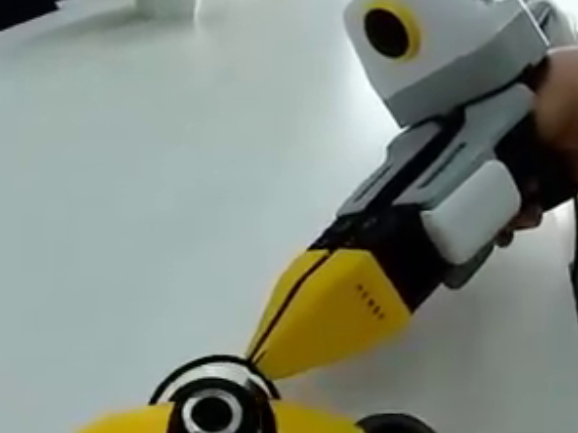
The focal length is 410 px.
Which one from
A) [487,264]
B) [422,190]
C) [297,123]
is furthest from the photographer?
[297,123]

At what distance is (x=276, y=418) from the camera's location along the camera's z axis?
0.322ft

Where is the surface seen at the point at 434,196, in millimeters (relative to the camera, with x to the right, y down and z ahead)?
(44, -6, 119)

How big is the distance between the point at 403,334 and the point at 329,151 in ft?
0.55

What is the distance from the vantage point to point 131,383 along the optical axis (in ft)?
0.47

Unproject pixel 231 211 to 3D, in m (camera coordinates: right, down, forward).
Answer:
(-0.033, -0.003, 0.238)

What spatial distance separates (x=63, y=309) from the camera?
0.17 meters

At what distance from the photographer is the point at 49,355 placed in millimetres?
145

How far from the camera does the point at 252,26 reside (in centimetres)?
65.5

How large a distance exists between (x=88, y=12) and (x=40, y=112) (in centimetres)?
61.7

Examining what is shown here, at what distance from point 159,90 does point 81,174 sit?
6.42 inches

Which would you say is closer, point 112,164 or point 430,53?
point 430,53

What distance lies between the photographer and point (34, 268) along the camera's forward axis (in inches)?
7.19

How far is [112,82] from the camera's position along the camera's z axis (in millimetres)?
400

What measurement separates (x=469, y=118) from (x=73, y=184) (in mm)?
233

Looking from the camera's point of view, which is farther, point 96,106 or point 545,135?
point 96,106

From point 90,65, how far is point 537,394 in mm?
543

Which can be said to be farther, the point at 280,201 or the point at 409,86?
the point at 280,201

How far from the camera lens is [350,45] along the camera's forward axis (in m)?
0.59

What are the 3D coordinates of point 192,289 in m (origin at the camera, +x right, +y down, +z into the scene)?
(-0.045, 0.034, 0.187)

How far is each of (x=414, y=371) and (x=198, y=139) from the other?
22.5 cm

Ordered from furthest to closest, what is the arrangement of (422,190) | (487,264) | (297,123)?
1. (297,123)
2. (487,264)
3. (422,190)

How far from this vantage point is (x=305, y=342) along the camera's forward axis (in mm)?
118
